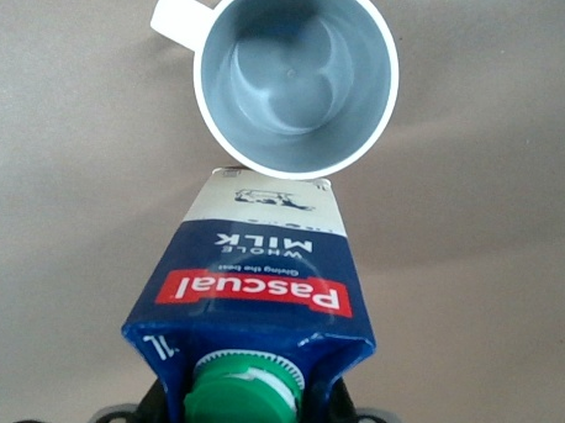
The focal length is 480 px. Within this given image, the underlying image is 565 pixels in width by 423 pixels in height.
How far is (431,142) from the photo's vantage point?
0.297m

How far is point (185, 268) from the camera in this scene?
149 millimetres

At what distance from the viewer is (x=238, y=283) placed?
141 mm

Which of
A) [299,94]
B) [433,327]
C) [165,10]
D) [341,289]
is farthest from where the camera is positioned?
[433,327]

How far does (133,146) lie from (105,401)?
19.9cm

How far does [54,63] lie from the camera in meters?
0.283

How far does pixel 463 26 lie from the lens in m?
0.276

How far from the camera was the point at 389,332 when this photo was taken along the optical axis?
0.338 m

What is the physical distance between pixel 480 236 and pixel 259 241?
0.203 metres

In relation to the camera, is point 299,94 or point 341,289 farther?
point 299,94

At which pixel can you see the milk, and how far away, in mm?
(260, 289), 138 mm

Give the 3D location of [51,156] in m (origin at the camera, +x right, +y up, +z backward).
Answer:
(-0.145, 0.035, -0.300)

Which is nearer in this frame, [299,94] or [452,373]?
[299,94]

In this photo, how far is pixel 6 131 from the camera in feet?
0.967

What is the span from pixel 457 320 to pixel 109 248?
24.5cm

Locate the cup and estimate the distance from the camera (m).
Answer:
(296, 73), 0.283 m

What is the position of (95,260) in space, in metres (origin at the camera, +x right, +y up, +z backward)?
(-0.126, -0.033, -0.322)

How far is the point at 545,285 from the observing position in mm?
327

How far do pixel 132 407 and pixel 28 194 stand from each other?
229 mm
